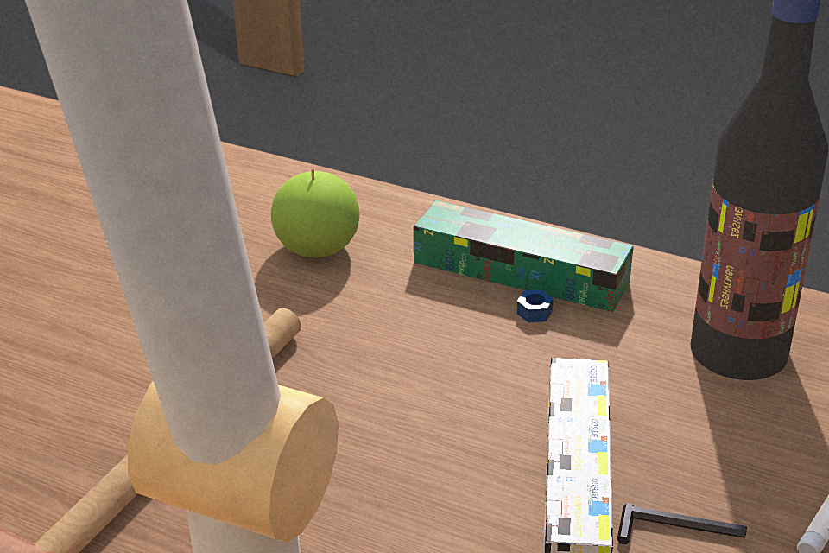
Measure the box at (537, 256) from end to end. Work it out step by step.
Physical size: about 18.7 cm
Edge pixels: (413, 226), (630, 280)
Size in the image = sqrt((630 - 413)^2 + (280 - 226)^2) = 224 px
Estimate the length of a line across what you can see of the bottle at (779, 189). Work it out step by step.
Physical size: about 7.5 cm
Edge pixels: (712, 180), (819, 195)
Size in the image = sqrt((819 - 712)^2 + (195 - 180)^2) = 108 px
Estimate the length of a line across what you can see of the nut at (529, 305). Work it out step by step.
Physical size: about 2.8 cm
Edge pixels: (517, 305), (552, 305)
Size in the image = 552 - 517 = 35 px
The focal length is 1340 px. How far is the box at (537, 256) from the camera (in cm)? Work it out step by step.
Depth = focal length * physical size / size in the image = 1340 * 18.7 / 224 = 111.9 cm
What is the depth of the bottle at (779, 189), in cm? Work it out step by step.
Depth = focal length * physical size / size in the image = 1340 * 7.5 / 108 = 93.1 cm
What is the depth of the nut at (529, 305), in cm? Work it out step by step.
Depth = focal length * physical size / size in the image = 1340 * 2.8 / 35 = 107.2 cm
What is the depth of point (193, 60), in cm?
51.8
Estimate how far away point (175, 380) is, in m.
0.619
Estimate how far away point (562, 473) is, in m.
0.885
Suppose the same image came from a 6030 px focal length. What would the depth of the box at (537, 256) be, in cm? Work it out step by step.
Depth = focal length * physical size / size in the image = 6030 * 18.7 / 224 = 503.4 cm
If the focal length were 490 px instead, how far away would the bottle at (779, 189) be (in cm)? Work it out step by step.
Depth = focal length * physical size / size in the image = 490 * 7.5 / 108 = 34.0 cm
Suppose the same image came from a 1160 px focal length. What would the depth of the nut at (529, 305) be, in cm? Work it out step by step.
Depth = focal length * physical size / size in the image = 1160 * 2.8 / 35 = 92.8 cm
